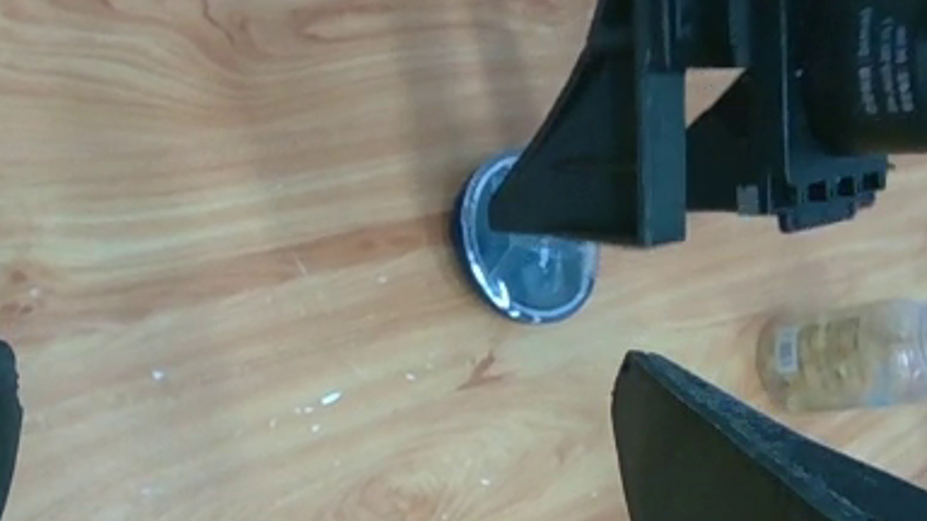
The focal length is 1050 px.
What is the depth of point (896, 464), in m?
0.57
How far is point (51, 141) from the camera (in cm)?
36.2
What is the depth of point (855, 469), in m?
0.10
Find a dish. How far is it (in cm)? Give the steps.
Position in the image: (525, 273)
Edge pixels: (463, 183), (574, 314)
Apparent span = √((574 - 463)² + (314 - 183)²) = 172 px
Real span ≈ 7.5 cm
Distance = focal length × real span / apparent span = 1050 × 7.5 / 172 = 45.8 cm
